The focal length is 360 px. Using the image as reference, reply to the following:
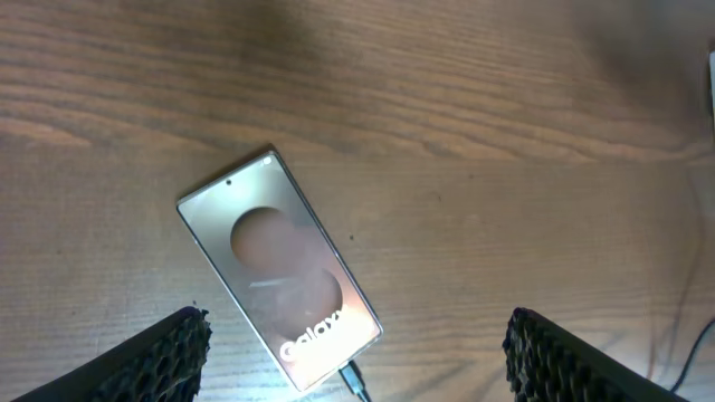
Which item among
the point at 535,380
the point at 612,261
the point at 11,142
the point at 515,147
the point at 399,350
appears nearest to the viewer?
the point at 535,380

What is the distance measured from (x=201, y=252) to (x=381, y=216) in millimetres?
138

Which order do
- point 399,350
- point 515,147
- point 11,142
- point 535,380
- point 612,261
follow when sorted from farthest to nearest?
point 612,261 > point 515,147 > point 399,350 > point 11,142 > point 535,380

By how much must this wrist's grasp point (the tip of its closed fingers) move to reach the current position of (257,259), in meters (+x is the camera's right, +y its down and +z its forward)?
(-0.072, 0.008, 0.163)

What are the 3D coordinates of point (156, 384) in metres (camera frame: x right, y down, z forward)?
(-0.044, 0.040, 0.078)

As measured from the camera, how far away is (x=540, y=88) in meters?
0.36

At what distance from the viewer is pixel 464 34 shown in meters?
0.34

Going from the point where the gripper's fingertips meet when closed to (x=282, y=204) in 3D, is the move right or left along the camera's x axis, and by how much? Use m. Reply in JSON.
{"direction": "left", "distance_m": 0.056}

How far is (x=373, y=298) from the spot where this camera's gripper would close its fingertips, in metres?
0.20

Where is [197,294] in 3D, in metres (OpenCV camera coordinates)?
(-0.114, 0.065, 0.252)

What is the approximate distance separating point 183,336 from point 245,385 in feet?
0.66

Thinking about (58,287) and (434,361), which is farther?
(434,361)

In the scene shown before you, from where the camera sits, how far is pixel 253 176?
10.16 inches

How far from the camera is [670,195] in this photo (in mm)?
417

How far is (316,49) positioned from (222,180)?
128 millimetres

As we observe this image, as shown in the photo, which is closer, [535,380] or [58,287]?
[535,380]

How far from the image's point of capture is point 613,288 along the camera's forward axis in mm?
380

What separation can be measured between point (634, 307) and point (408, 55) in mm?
359

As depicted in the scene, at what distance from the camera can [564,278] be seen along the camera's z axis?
35.9cm

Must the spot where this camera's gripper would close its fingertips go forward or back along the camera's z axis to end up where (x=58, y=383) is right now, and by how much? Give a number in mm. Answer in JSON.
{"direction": "back", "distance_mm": 36}

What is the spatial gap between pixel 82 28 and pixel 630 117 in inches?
20.24

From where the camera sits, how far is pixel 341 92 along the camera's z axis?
29.3 centimetres

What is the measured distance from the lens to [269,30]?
0.909 feet

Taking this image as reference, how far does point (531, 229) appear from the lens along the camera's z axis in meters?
0.35

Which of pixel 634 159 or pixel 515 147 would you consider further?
pixel 634 159

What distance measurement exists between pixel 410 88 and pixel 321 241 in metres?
0.15

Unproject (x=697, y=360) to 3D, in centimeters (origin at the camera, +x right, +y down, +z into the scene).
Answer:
(39.0, 18.3, 41.6)
